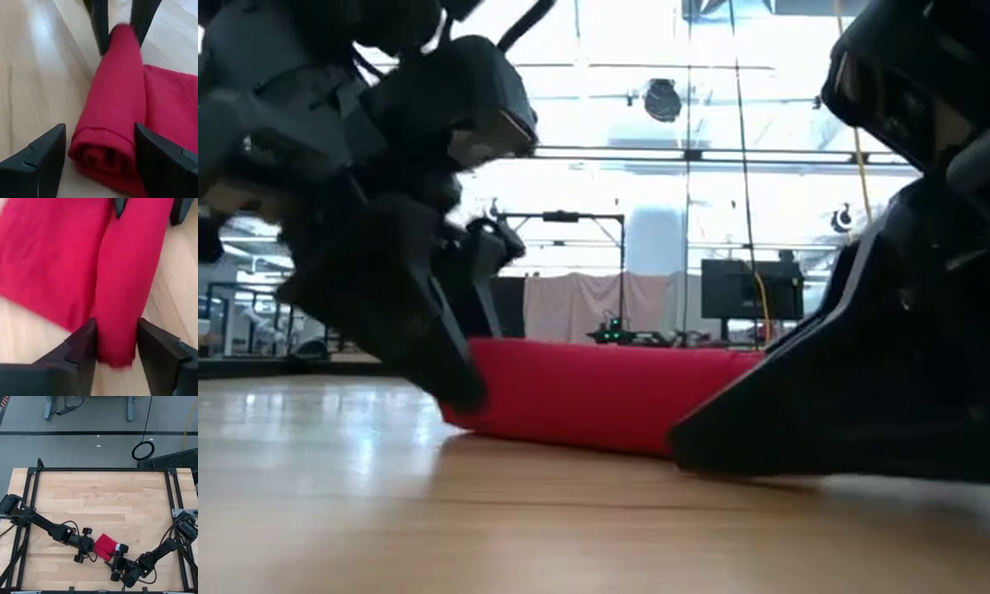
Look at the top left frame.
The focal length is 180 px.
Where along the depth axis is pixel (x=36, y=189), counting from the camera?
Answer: 0.056 m
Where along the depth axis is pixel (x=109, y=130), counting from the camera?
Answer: 0.092 m
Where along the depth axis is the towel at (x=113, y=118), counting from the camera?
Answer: 0.096 m
